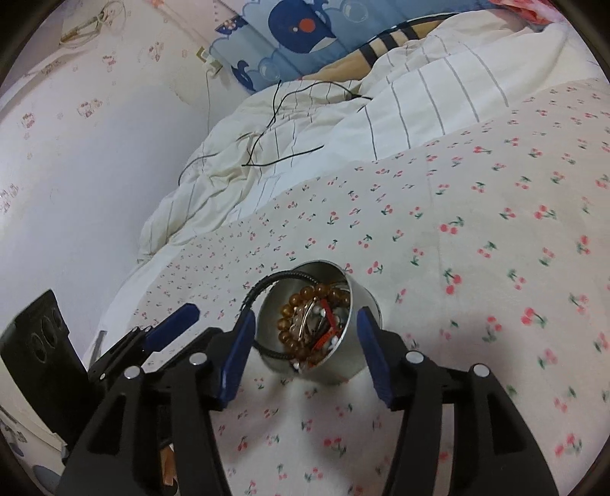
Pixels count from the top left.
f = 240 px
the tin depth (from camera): 6.1 inches
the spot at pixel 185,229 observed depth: 24.3 inches
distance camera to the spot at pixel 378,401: 5.1 inches
